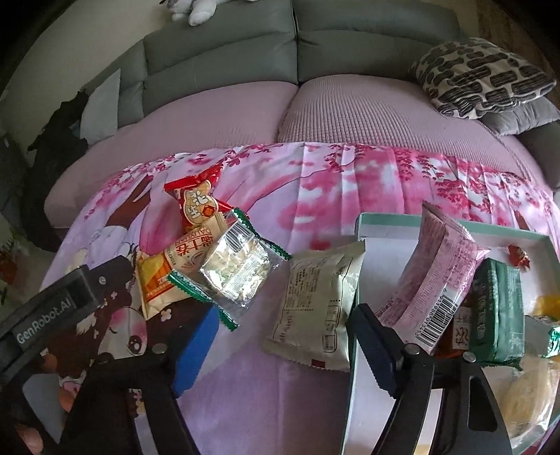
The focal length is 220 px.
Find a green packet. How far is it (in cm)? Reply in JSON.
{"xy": [242, 259], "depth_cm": 15.1}
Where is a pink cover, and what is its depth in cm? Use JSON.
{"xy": [240, 114], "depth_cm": 42.5}
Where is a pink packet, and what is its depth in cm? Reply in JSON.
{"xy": [434, 281], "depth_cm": 10.1}
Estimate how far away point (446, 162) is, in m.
0.23
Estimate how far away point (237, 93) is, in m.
0.53
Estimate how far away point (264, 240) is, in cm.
16.7
